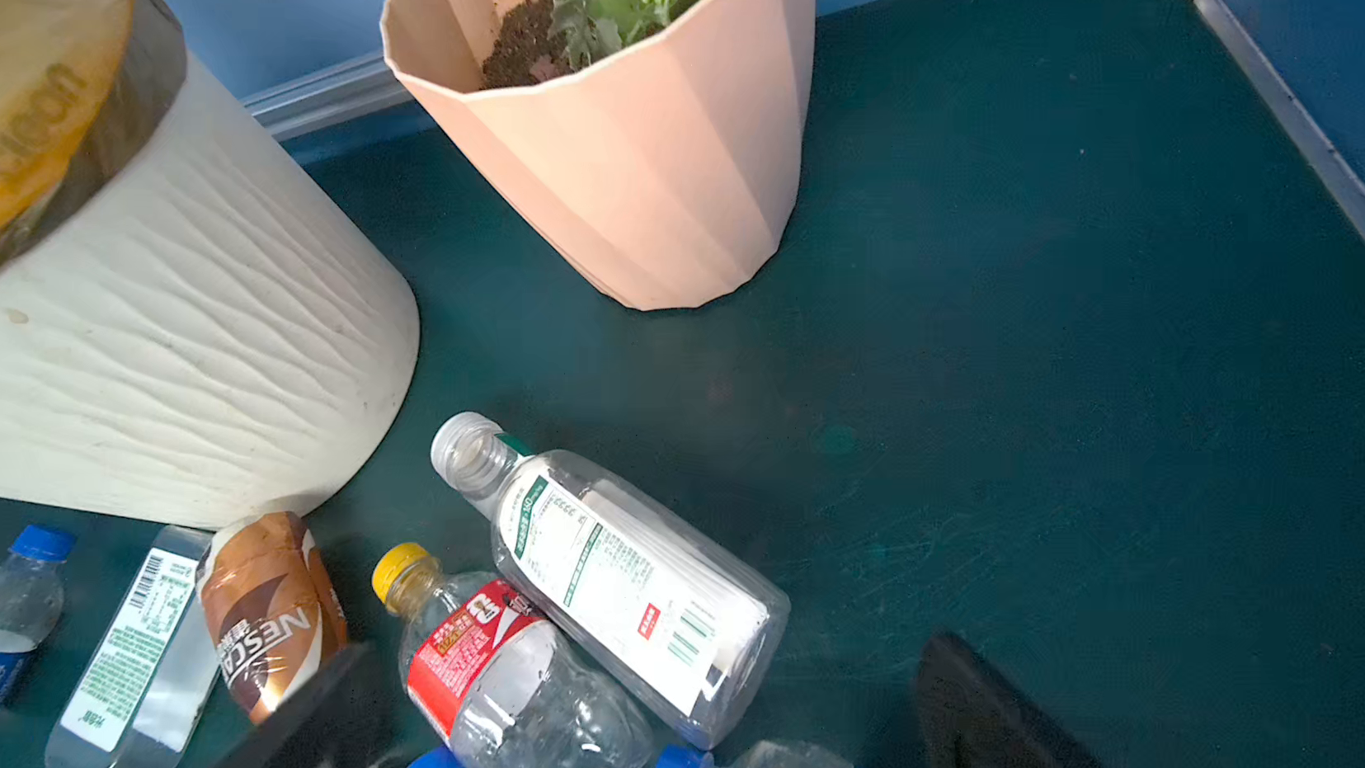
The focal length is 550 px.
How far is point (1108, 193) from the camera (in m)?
0.30
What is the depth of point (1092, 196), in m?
0.30
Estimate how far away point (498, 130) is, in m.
0.21
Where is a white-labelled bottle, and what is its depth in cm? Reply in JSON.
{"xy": [674, 614], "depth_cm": 21.6}
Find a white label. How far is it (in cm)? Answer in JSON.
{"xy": [96, 717], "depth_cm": 30.5}
